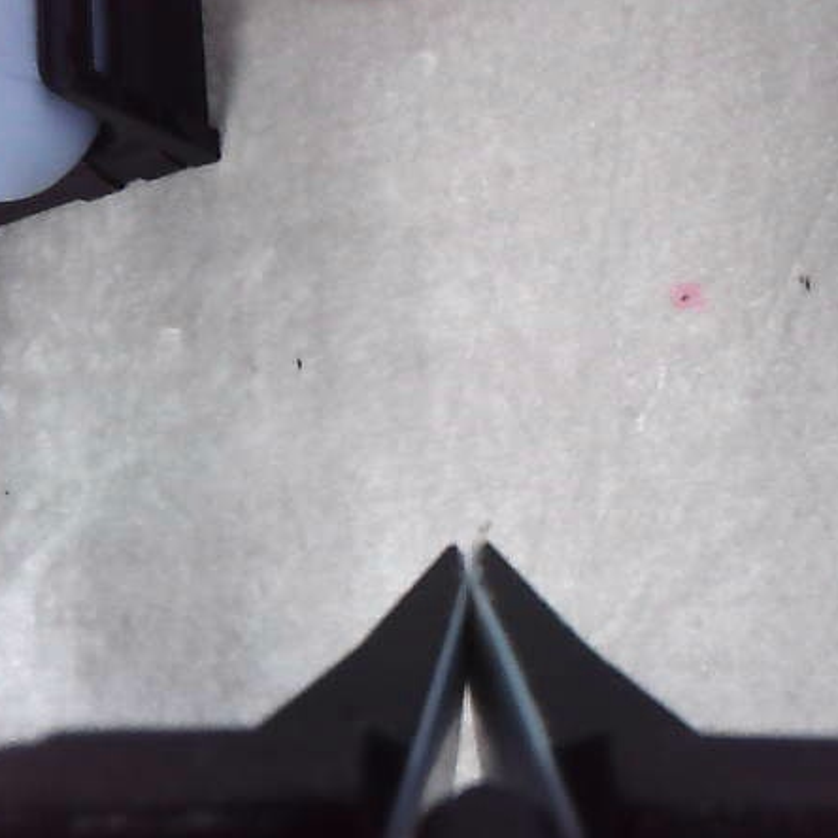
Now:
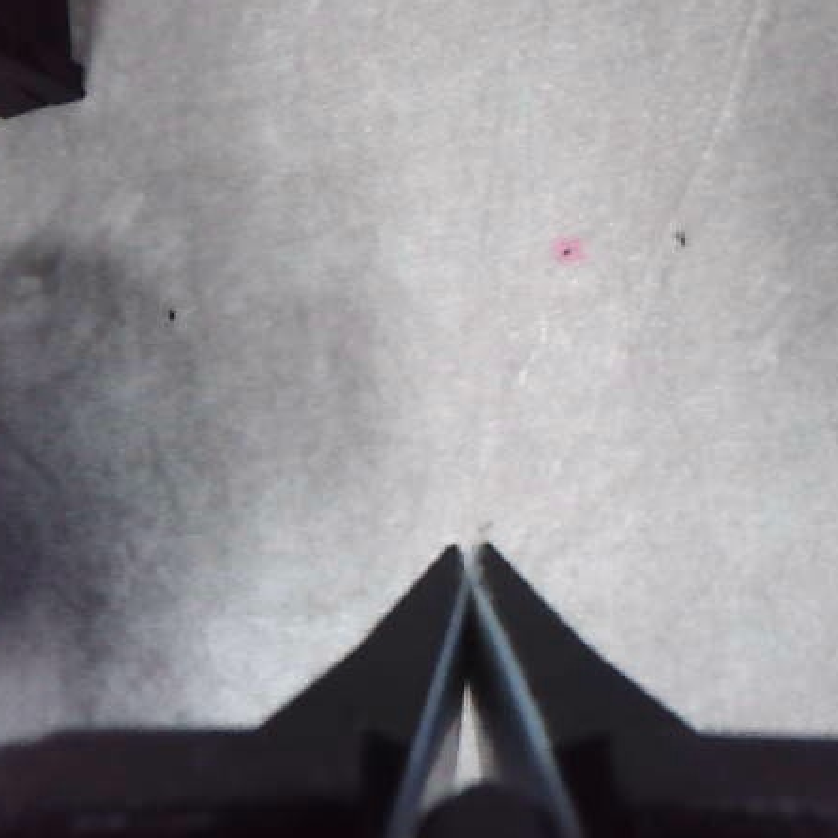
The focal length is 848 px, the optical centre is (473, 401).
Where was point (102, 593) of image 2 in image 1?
[236, 628]
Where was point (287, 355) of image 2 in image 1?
[408, 401]
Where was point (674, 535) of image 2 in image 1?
[804, 586]
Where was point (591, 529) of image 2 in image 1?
[715, 578]
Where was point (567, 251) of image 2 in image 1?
[685, 297]
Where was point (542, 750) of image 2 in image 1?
on the gripper
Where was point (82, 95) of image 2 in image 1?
[217, 158]
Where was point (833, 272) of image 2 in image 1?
out of view
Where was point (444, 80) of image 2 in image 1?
[559, 132]
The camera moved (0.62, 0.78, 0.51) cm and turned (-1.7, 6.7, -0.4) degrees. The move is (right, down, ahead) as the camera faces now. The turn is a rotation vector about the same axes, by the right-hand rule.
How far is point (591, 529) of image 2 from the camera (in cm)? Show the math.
Same point in image 1: (715, 578)
Lens distortion: small
Without the rotation = (715, 578) rotated by (1.7, -6.7, 0.4) degrees = (609, 549)
Disparity in y = 549 - 529 = 20 px
Pixels from centre = 549 - 401 = 148 px
Depth = (focal length * move down - pixels from centre * move ahead) / disparity = (848 * 0.78 - 148 * 0.51) / 20 = (661.44 - 75.48) / 20 = 585.96 / 20 = 29.3 cm
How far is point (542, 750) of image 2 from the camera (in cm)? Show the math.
Same point in image 1: it moves with the camera, so can't triangulate
Depth by eye: about 7.7 cm
